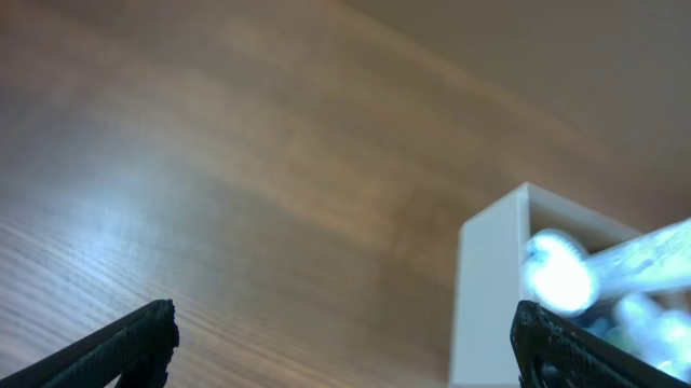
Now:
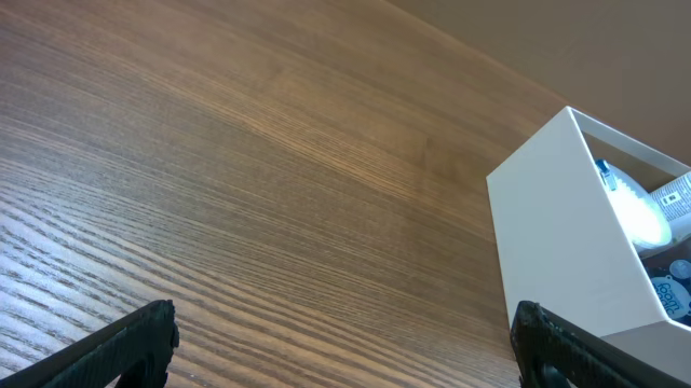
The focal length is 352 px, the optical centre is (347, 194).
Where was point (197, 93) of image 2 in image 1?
[226, 164]
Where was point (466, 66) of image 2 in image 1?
[470, 102]
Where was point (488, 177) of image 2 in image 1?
[464, 226]
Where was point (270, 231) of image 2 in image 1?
[274, 281]
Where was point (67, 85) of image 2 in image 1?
[136, 168]
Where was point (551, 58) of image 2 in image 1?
[558, 91]
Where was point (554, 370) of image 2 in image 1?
on the gripper
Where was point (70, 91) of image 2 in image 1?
[138, 172]
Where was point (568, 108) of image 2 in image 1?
[525, 185]
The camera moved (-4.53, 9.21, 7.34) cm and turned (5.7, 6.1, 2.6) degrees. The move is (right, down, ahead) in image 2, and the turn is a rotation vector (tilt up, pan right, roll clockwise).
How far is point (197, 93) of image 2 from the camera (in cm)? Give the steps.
Same point in image 1: (226, 164)
Lens distortion: small
Without the rotation = (226, 164) rotated by (-5.7, -6.1, -2.6) degrees = (182, 205)
Shift in y = 205 - 93 = 112 px
Pixels from centre = 205 - 194 = 11 px
Depth = (focal length * move down - pixels from centre * move ahead) / shift = (352 * 9.21 - 11 * 7.34) / 112 = (3241.92 - 80.74) / 112 = 3161.18 / 112 = 28.2 cm
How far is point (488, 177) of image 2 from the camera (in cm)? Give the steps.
Same point in image 1: (464, 226)
Lens distortion: small
Without the rotation = (464, 226) rotated by (-5.7, -6.1, -2.6) degrees = (427, 256)
Shift in y = 256 - 177 = 79 px
Pixels from centre = 256 - 194 = 62 px
Depth = (focal length * move down - pixels from centre * move ahead) / shift = (352 * 9.21 - 62 * 7.34) / 79 = (3241.92 - 455.08) / 79 = 2786.84 / 79 = 35.3 cm
